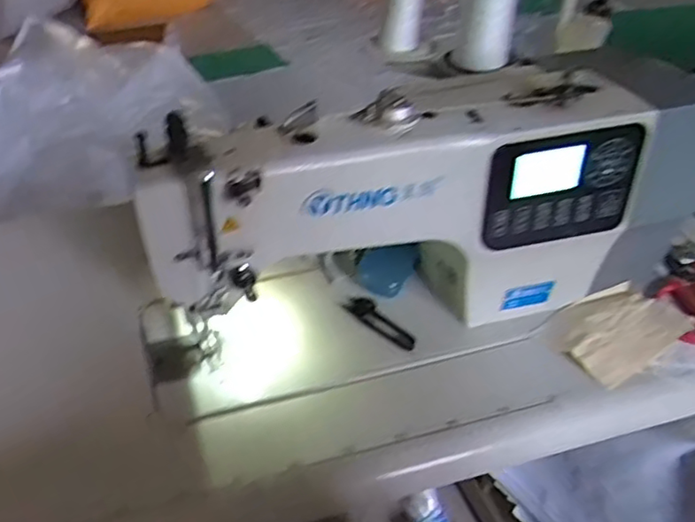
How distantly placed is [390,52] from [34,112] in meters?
0.977

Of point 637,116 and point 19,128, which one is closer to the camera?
point 637,116

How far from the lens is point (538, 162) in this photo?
0.656 m

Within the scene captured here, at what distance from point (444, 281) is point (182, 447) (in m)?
0.333

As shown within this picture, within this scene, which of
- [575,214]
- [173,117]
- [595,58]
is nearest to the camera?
[173,117]

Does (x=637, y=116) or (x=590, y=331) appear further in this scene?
(x=590, y=331)

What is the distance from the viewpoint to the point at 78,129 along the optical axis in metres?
1.640

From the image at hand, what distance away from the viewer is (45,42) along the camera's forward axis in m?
1.853

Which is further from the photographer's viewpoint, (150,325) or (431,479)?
(150,325)

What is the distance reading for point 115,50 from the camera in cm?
189.1

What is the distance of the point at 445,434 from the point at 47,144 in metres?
1.381

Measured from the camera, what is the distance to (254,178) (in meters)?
0.502

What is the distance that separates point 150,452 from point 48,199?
1.283 metres

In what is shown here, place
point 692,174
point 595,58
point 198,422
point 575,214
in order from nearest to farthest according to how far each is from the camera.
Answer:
1. point 198,422
2. point 575,214
3. point 692,174
4. point 595,58

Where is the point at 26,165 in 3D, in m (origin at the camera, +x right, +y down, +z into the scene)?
(-0.823, -0.246, 1.534)

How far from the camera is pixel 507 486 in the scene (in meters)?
1.068

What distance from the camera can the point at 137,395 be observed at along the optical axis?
23.17 inches

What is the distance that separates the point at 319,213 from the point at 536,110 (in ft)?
0.740

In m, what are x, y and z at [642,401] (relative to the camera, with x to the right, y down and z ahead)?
(0.277, 0.136, 0.644)

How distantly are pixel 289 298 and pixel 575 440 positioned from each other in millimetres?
337

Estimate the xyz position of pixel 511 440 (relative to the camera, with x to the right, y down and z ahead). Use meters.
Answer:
(0.150, 0.169, 0.608)

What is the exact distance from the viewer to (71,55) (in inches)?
72.86

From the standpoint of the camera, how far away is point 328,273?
30.02 inches
